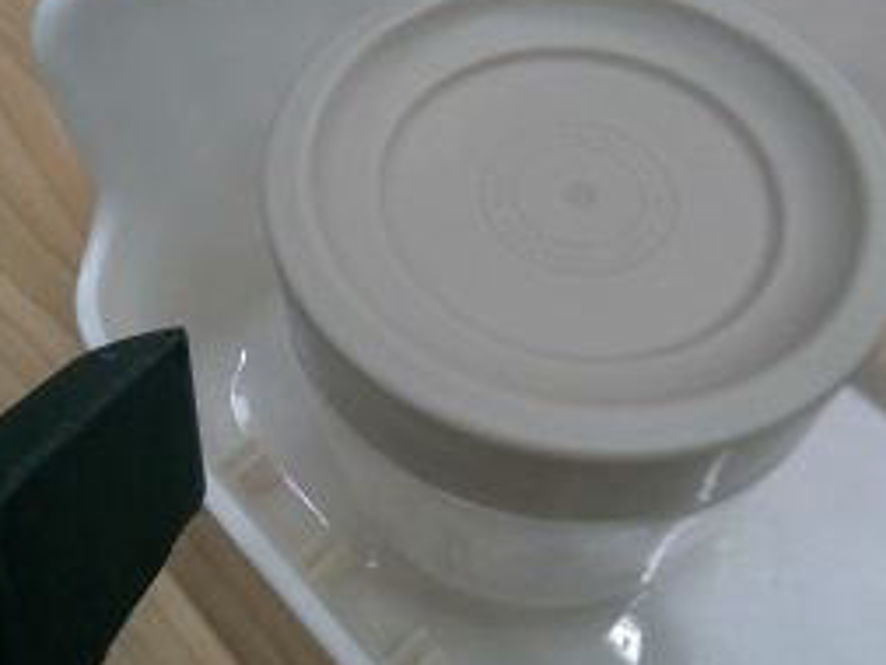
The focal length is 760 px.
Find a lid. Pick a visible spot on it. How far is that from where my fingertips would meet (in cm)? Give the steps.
Where the fingertips would meet: pixel (542, 358), depth ≈ 11.2 cm
Lid: pixel (590, 194), depth ≈ 9.8 cm
Forward = object depth - fingertip depth = 9.8 - 11.2 = -1.4 cm
Right of the fingertips ≈ 0.5 cm
Down from the fingertips ≈ -2.2 cm
Straight-line distance = √(forward² + right² + down²) = √((-1.4)² + 0.5² + (-2.2)²) = 2.7 cm
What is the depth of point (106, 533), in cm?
7.1
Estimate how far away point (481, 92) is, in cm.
10.7
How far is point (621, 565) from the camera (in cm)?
15.5
